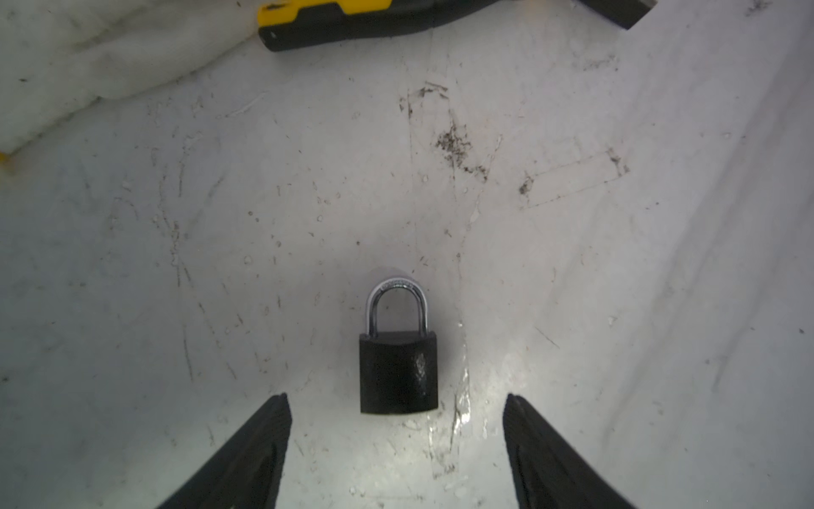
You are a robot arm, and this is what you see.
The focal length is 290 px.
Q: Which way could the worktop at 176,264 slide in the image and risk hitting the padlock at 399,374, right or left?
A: right
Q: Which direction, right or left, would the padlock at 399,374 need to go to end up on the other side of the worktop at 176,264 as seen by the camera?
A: left
